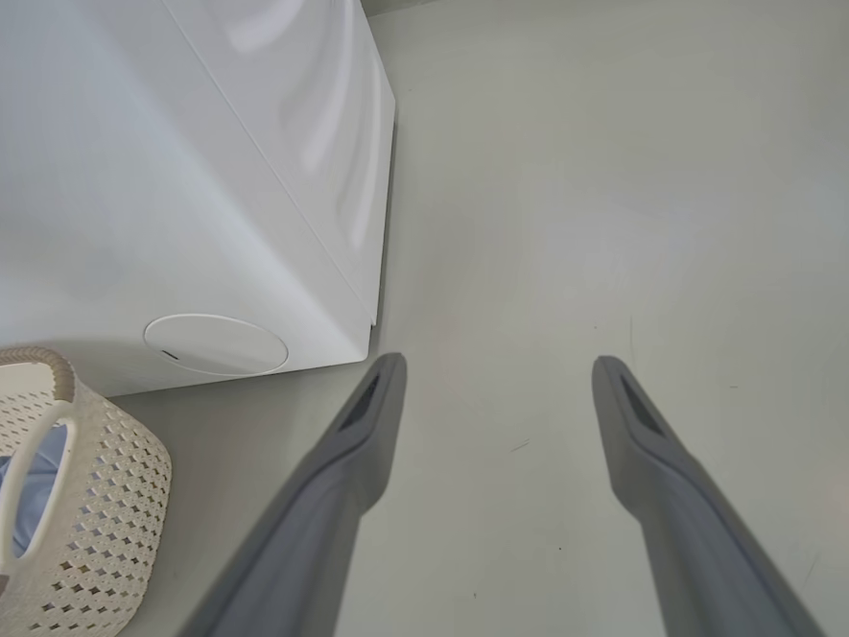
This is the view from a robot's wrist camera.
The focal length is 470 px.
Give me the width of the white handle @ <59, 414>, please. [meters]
~0.036m.
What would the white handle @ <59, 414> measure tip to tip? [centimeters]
~10.4cm.
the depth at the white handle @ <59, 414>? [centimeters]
~30.3cm.
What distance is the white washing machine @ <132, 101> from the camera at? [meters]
~0.204m.
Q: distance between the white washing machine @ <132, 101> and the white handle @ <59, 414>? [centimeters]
~23.1cm.
